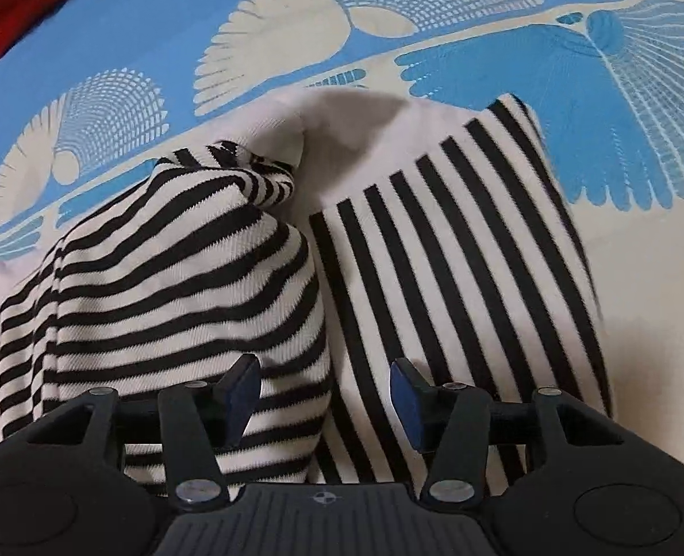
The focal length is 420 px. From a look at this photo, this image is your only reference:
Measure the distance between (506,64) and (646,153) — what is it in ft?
0.34

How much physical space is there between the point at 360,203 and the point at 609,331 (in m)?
0.14

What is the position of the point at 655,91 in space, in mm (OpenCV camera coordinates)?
(197, -114, 198)

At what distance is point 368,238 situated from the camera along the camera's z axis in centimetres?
20.7

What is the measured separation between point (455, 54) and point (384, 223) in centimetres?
13.4

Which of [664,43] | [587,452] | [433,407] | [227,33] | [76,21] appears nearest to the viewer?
[587,452]

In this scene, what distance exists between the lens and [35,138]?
364 mm

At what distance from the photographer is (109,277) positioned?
17.2cm

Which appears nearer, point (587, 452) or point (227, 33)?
point (587, 452)

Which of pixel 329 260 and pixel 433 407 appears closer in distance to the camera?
pixel 433 407

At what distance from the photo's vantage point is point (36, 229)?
0.31 m

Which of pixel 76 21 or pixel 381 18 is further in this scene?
pixel 76 21

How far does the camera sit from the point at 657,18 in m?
0.21

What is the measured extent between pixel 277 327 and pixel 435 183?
0.336 ft

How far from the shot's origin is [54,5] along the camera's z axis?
1.589 feet

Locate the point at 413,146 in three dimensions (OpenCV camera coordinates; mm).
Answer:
(38, -69, 220)

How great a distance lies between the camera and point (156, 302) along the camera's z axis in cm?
16.4

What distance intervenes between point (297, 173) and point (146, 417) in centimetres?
16.4

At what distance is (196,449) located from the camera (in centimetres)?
6.9

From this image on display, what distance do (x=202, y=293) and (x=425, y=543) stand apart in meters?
0.13

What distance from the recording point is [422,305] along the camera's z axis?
0.612 feet

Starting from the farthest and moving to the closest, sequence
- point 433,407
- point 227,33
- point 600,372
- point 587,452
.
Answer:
point 227,33, point 600,372, point 433,407, point 587,452

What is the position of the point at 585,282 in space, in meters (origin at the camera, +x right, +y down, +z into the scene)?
(0.101, 0.002, 0.160)
